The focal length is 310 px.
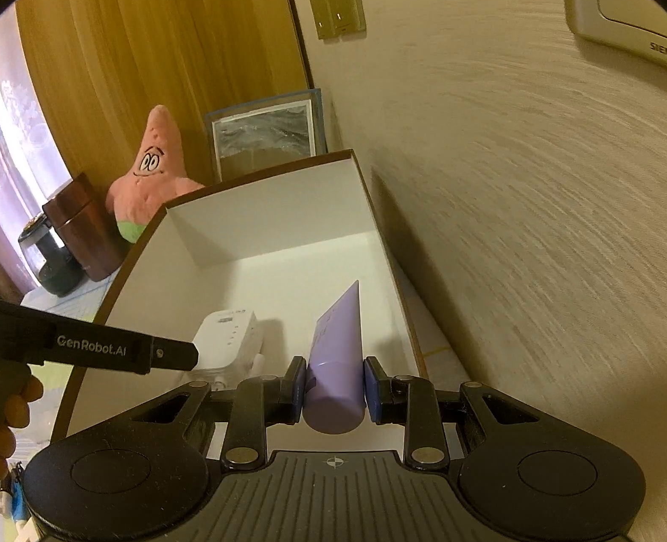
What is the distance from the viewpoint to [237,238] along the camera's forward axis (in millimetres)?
405

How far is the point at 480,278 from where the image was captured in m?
0.198

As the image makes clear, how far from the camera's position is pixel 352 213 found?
0.393 meters

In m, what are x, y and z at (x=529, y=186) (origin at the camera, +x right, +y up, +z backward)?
(0.090, 0.040, -0.124)

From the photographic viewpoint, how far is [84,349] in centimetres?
9.6

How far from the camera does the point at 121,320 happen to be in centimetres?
24.5

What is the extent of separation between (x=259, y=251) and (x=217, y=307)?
0.320ft

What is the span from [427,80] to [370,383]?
0.184 meters

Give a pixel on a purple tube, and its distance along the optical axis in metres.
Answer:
[337, 347], 0.128 metres

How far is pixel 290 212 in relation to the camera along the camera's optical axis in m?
0.387

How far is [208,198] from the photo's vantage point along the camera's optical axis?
361 millimetres

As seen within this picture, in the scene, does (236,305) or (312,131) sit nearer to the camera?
(236,305)

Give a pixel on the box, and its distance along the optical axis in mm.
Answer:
[258, 181], 355 mm

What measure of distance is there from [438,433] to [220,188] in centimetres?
36.0

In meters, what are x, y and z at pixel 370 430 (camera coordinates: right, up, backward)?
(0.027, -0.118, -0.215)

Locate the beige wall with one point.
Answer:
(525, 206)

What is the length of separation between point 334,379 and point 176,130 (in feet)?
1.691

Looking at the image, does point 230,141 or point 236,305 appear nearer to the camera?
point 236,305

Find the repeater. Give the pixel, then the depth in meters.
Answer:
[226,341], 0.267 meters

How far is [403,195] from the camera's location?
29.5 centimetres

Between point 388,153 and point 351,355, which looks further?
point 388,153
